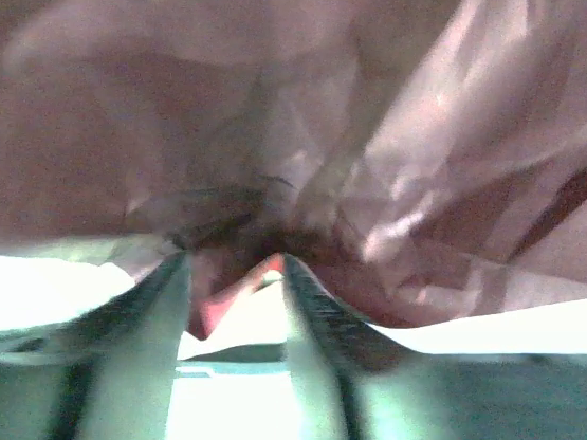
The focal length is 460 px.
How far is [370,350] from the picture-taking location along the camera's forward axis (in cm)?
8.0

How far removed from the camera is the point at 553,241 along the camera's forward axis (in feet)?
0.66

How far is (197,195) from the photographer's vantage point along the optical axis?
0.18 m

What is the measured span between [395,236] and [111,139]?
119mm

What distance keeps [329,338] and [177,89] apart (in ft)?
0.33

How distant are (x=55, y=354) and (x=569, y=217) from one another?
0.650ft

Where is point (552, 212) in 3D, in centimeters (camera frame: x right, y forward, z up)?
(10.5, 19.4, 0.3)

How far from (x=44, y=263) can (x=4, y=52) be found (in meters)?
0.09

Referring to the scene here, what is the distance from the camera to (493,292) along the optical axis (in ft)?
0.71

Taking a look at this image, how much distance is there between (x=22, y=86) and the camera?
0.14 metres

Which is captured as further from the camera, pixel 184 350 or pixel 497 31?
pixel 184 350

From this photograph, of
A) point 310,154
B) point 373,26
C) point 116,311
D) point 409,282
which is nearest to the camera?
point 116,311

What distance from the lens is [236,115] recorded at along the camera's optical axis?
0.524 ft

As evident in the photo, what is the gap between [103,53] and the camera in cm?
14.1

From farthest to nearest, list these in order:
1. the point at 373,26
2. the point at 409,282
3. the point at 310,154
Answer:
the point at 409,282 > the point at 310,154 > the point at 373,26

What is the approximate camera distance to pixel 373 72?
15.3 centimetres

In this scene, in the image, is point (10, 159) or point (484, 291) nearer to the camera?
point (10, 159)

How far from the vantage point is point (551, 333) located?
9.46 inches

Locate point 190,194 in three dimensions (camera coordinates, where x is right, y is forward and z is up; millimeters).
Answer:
(-40, 176, 10)

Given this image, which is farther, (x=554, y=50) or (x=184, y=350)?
(x=184, y=350)

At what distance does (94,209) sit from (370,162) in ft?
0.36

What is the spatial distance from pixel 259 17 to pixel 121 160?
0.07 m

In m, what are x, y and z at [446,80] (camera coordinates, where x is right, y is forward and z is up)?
(0.051, 0.156, 0.046)
